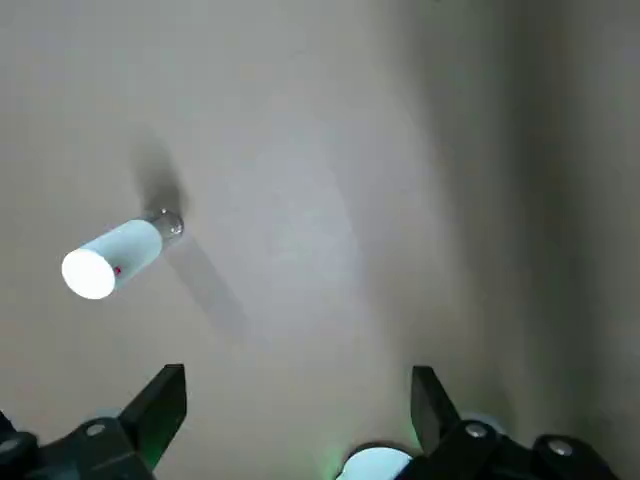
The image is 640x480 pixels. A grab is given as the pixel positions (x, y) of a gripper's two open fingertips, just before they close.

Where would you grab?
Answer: [[81, 235], [127, 291]]

